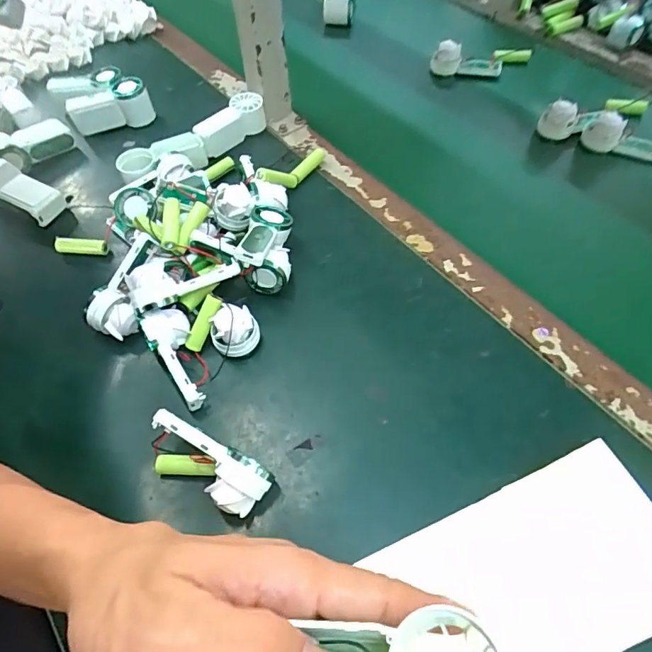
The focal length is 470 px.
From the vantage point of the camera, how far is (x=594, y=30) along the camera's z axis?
26.37 inches

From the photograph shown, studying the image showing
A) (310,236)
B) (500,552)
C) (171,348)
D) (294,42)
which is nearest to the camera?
(500,552)

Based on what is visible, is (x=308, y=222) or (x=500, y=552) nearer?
(x=500, y=552)

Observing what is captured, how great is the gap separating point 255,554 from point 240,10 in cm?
58.8

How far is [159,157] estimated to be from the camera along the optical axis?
1.739 ft

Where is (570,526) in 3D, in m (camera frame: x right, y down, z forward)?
(0.167, 0.136, 0.322)

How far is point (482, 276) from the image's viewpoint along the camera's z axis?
1.481 ft

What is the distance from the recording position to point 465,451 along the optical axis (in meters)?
0.362

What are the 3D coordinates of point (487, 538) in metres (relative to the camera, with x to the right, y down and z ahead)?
(0.112, 0.147, 0.326)

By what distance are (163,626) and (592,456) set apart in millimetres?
297

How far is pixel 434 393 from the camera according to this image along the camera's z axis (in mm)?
387

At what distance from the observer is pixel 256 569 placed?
183 millimetres

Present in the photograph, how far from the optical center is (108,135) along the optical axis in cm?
63.8

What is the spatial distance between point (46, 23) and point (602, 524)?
100.4 centimetres

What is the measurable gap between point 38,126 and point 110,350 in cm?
36.6

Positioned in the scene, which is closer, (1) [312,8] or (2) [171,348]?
(2) [171,348]

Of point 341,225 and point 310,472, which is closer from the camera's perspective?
point 310,472

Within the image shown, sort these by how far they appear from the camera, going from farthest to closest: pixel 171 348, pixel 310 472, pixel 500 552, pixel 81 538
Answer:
pixel 171 348 → pixel 310 472 → pixel 500 552 → pixel 81 538

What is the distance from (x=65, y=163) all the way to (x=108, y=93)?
0.359ft

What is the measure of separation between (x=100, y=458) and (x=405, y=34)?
87.1cm

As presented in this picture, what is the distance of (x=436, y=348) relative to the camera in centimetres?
41.0

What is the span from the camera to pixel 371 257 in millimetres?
472

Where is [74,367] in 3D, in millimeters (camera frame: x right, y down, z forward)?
(-229, 38, 430)
